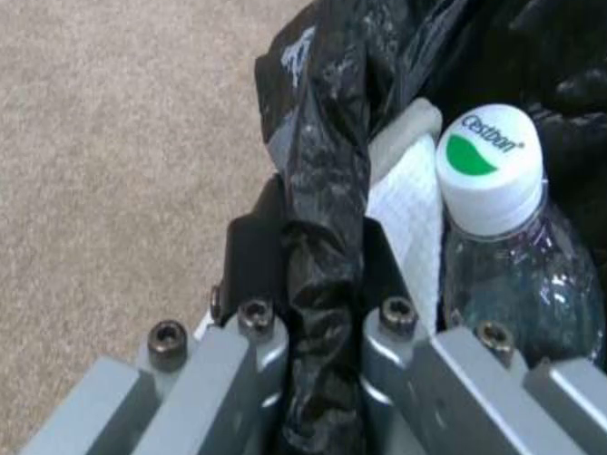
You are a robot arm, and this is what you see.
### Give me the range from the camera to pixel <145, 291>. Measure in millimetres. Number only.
406

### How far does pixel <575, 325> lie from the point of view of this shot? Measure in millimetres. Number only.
176

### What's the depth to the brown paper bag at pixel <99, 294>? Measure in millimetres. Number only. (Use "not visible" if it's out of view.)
not visible

